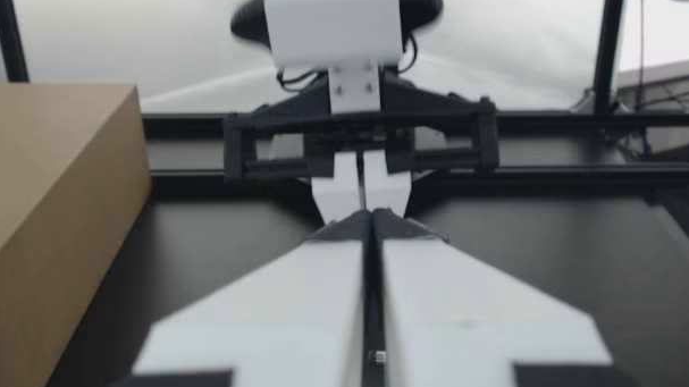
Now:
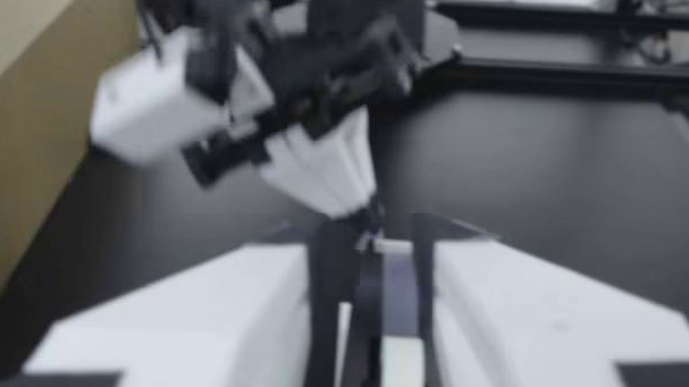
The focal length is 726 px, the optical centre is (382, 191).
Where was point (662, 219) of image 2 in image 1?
[651, 310]
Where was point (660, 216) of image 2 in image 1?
[648, 306]
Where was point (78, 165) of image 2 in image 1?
[97, 292]
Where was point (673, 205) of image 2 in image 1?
[661, 296]
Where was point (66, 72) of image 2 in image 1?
[86, 207]
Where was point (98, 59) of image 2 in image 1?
[114, 192]
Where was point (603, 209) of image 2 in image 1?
[594, 303]
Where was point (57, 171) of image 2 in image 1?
[78, 300]
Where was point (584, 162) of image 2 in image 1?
[573, 259]
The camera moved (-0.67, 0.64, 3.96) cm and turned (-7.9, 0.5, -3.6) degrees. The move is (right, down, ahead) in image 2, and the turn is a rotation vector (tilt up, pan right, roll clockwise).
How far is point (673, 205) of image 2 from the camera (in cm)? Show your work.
Same point in image 1: (661, 296)
Lens distortion: small
Corrected for the turn = (661, 296) rotated by (7.9, -0.5, 3.6) degrees = (647, 212)
Parallax in x = 647 - 673 = -26 px
Pixels from centre = 647 - 382 = 265 px
Depth = (focal length * move right - pixels from centre * move ahead) / parallax = (726 * (-0.67) - 265 * 3.96) / (-26) = (-486.42 - 1049.4) / (-26) = -1535.82 / (-26) = 59.1 cm
